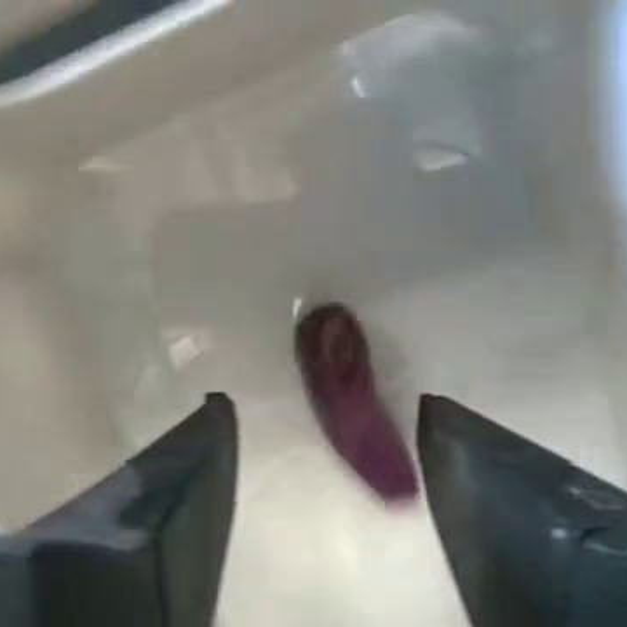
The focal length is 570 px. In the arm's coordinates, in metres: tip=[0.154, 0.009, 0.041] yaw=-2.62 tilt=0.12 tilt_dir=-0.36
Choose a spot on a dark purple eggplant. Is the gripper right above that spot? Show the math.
Dark purple eggplant: at (347, 415)
Spot straight below the gripper: (329, 342)
Error right in the picture: about 0.006 m
Error up in the picture: about -0.022 m
Picture right, in the arm's axes = (cos(yaw), sin(yaw)) = (cos(-2.62), sin(-2.62)) = (-0.867, -0.498)
Picture up, in the arm's axes = (-sin(yaw), cos(yaw)) = (0.498, -0.867)
Move = error right * picture right + error up * picture up = 0.006 * (-0.867, -0.498) + (-0.022) * (0.498, -0.867) = (-0.016, 0.016) m
New position = tip + move = (0.154, 0.009) + (-0.016, 0.016) = (0.138, 0.025) m
Distance to move = sqrt((-0.016)^2 + 0.016^2) = 0.023 m
Lined up (within 0.02 m)? 0.023 >= 0.02, so no
